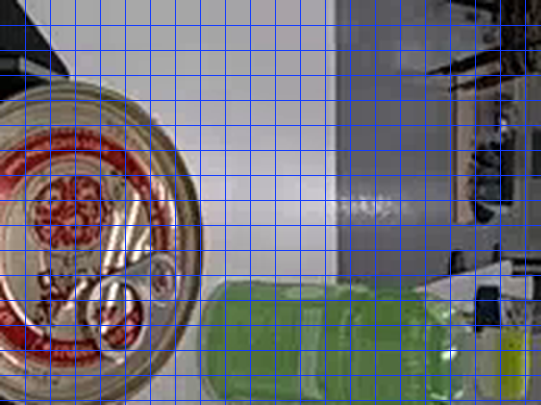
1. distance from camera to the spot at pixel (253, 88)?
~368 mm
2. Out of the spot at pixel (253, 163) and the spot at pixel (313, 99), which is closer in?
The spot at pixel (253, 163)
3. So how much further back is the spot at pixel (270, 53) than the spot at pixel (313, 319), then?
~104 mm
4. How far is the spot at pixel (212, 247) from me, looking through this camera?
~327 mm
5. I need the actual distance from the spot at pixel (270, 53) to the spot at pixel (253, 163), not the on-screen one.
~72 mm
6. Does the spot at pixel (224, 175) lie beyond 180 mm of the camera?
Yes
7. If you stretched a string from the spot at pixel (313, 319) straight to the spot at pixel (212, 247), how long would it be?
~73 mm
